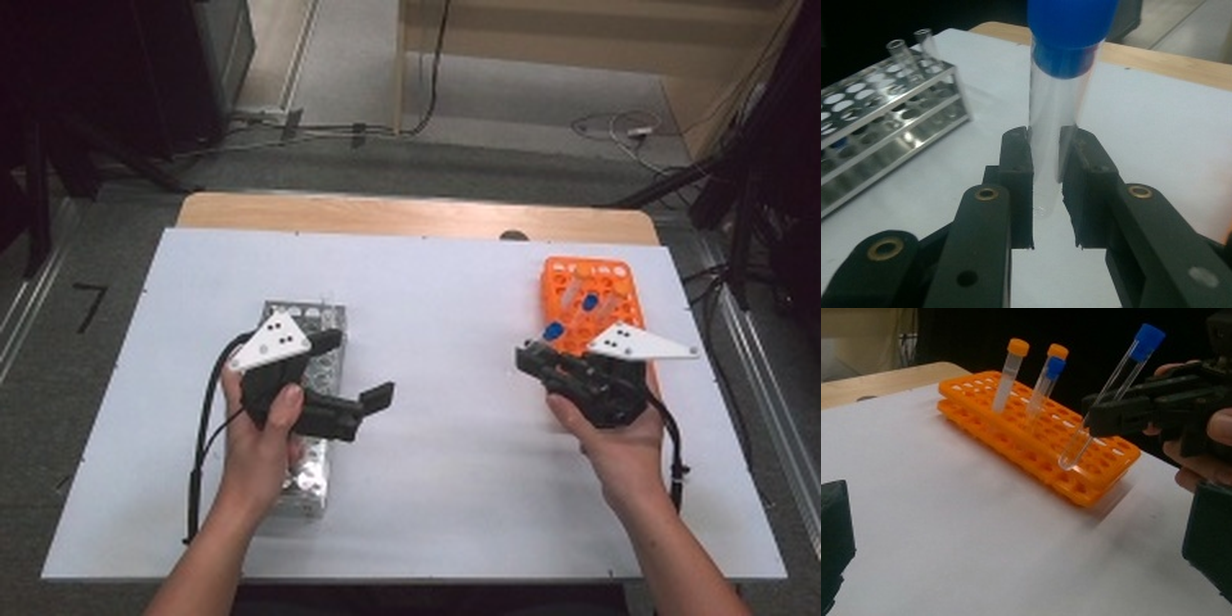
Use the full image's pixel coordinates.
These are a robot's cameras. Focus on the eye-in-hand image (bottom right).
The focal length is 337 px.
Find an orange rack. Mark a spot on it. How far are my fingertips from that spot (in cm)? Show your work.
Where the fingertips would meet: at (1012, 505), depth ≈ 11.2 cm
Orange rack: at (1040, 440), depth ≈ 37.2 cm
Ahead = object depth - fingertip depth = 37.2 - 11.2 = 26.0 cm
Right of the fingertips ≈ 5.6 cm
Down from the fingertips ≈ -5.6 cm
Distance = √(ahead² + right² + down²) = √(26.0² + 5.6² + (-5.6)²) = 27.2 cm
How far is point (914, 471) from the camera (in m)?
0.353
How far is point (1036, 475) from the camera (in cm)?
39.8
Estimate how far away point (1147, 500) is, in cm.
41.2
